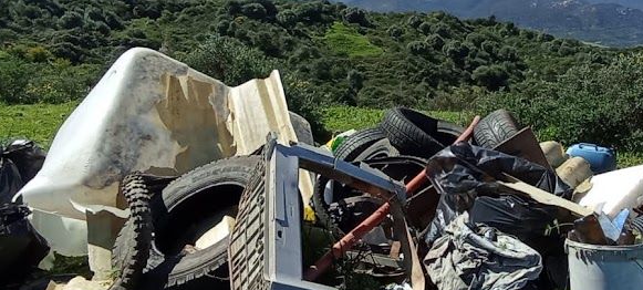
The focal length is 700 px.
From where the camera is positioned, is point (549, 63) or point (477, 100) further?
point (549, 63)

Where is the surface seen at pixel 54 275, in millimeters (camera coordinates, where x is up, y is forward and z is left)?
(-855, 4991, 1753)

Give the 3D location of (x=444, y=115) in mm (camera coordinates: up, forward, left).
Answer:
(581, 13666, -2439)

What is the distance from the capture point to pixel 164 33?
40944 millimetres

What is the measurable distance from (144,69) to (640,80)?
685 cm

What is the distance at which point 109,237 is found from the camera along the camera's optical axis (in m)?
4.85

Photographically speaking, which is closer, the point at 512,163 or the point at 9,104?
the point at 512,163

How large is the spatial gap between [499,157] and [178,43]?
3370 cm

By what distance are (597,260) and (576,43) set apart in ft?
158

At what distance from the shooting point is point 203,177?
4.80 m

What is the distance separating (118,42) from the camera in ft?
122

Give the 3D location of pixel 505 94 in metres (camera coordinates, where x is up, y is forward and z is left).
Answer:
(1.01, 13.76, -3.69)

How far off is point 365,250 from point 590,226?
4.46ft

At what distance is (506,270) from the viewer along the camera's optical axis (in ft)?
11.9

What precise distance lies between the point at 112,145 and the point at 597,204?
3662 millimetres

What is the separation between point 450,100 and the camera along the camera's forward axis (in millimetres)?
19948

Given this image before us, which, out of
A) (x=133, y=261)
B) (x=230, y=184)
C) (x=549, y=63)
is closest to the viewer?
(x=133, y=261)

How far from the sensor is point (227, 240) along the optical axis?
13.4ft

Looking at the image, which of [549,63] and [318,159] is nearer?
[318,159]

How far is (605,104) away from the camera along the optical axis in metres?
9.34

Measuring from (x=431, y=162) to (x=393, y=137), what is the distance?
147 cm

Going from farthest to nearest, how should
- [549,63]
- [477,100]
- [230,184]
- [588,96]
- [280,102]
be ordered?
[549,63] → [477,100] → [588,96] → [280,102] → [230,184]

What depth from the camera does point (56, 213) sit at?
516 centimetres
